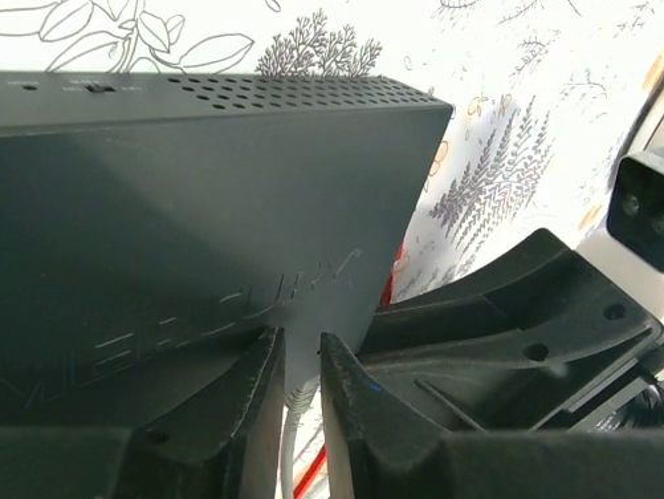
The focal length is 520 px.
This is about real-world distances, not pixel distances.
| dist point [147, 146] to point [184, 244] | 2.4 cm |
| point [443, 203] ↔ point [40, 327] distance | 20.6 cm |
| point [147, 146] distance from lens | 8.6 cm |
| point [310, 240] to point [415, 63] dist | 8.0 cm |
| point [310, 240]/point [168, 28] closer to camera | point [168, 28] |
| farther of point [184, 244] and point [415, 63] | point [415, 63] |
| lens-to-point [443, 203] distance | 26.0 cm |
